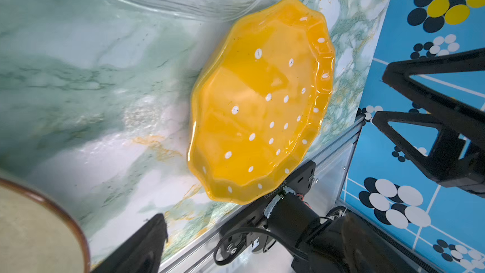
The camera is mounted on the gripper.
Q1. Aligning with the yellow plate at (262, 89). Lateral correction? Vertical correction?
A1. 1.2 cm right, then 2.7 cm up.

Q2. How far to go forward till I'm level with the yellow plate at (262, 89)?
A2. 11.5 cm.

